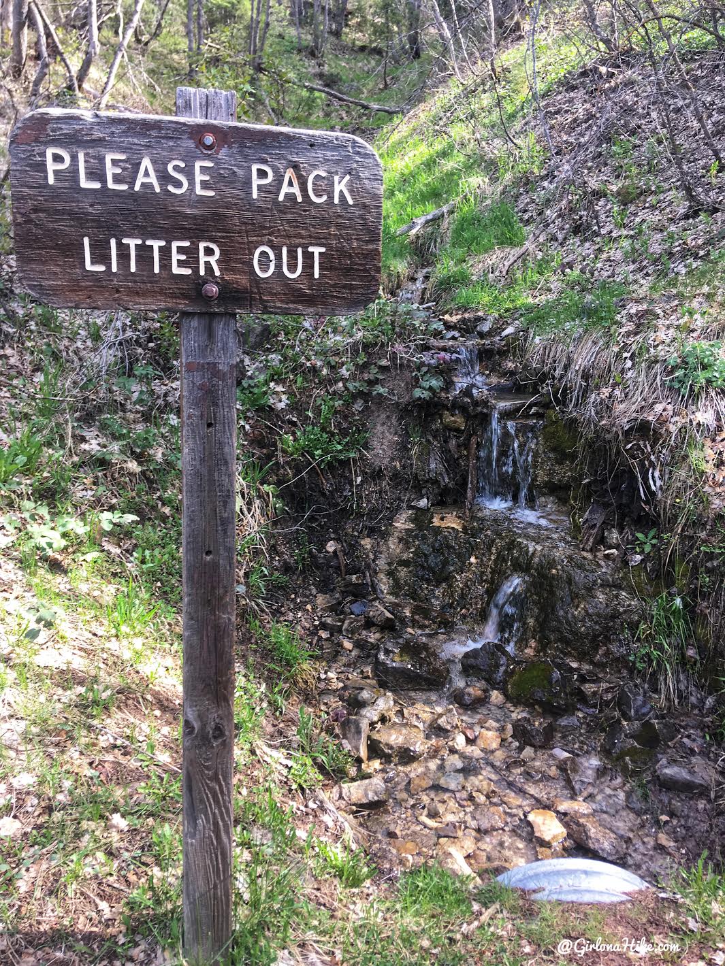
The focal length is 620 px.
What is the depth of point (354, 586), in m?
4.914
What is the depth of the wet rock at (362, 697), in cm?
399.0
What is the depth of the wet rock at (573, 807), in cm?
328.3
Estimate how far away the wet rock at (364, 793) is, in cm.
329.7
